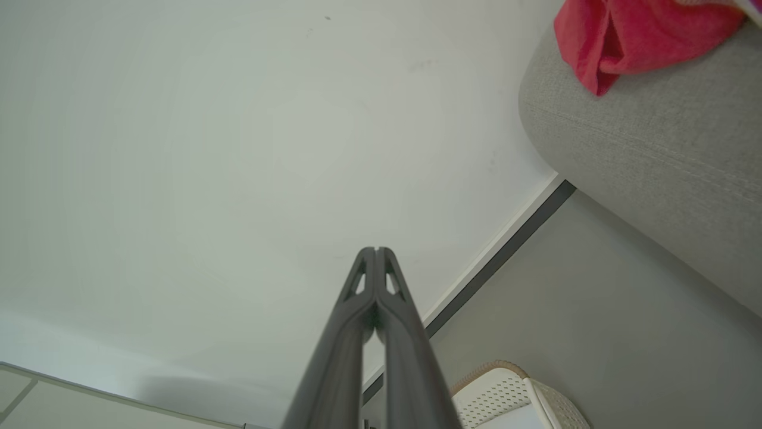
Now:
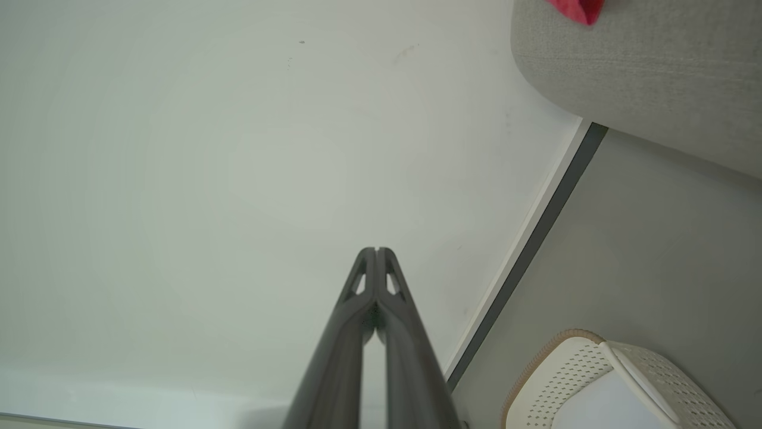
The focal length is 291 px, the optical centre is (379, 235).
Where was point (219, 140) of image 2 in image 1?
[208, 85]
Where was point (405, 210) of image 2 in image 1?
[378, 211]
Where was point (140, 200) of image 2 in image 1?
[99, 121]
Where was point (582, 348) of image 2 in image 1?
[505, 379]
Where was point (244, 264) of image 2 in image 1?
[196, 221]
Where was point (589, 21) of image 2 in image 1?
[598, 93]
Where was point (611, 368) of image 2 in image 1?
[529, 402]
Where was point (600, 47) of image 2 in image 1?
[600, 118]
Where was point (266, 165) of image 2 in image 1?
[251, 126]
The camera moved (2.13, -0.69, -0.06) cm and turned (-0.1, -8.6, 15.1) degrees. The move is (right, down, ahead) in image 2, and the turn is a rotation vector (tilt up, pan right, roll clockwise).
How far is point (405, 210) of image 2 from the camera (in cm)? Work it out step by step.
Match in image 1: (378, 211)
Lens distortion: small
Without the rotation = (378, 211) rotated by (0.1, 8.6, -15.1) degrees = (415, 206)
Parallax in x = 415 - 405 = 10 px
Pixels from centre = 415 - 379 = 36 px
Depth = (focal length * move right - pixels from centre * move ahead) / parallax = (291 * 2.13 - 36 * (-0.06)) / 10 = (619.83 - (-2.16)) / 10 = 621.99 / 10 = 62.2 cm
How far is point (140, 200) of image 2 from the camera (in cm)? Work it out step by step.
Match in image 1: (99, 121)
Lens distortion: too large to triangulate
Estimated depth ~ 57.2 cm
